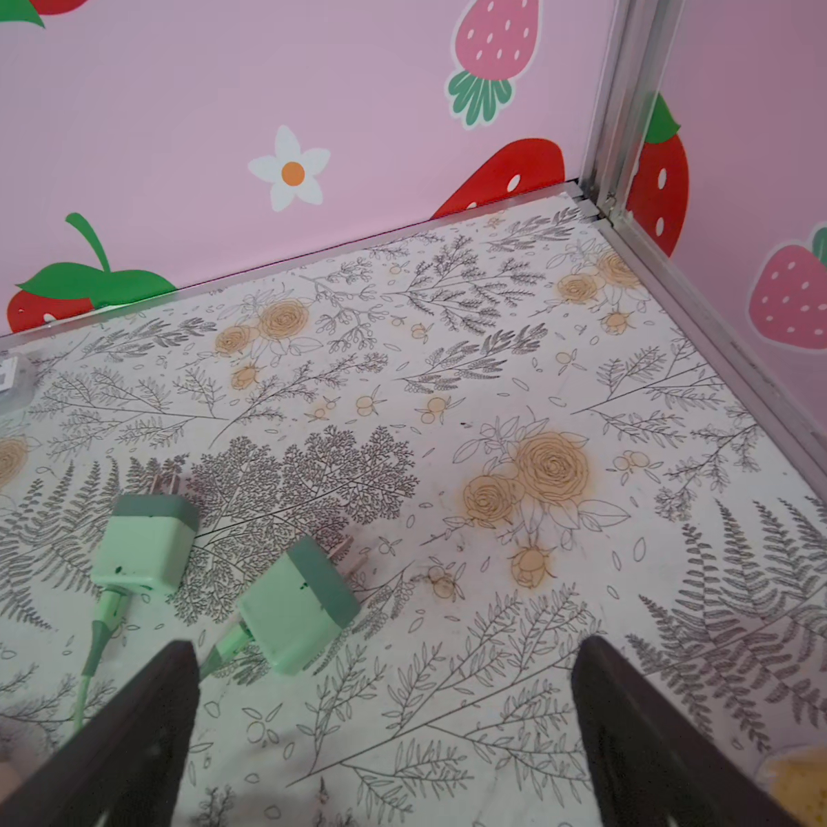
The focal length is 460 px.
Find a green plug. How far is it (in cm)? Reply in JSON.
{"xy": [298, 608], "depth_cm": 21.6}
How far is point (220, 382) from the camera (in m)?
0.334
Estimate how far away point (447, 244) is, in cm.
38.6
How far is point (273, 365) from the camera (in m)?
0.336
